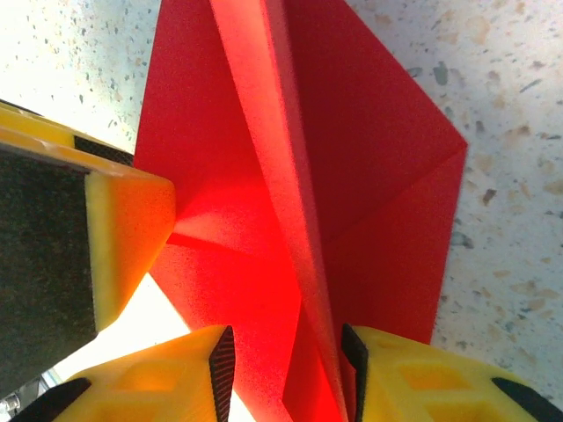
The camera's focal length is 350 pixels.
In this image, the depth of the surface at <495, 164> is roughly 7.5 centimeters.
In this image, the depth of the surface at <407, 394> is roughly 5.8 centimeters.
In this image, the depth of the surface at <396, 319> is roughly 9.1 centimeters.
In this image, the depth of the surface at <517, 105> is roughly 7.1 centimeters.
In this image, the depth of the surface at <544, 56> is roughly 6.7 centimeters.
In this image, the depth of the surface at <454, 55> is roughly 7.5 centimeters.
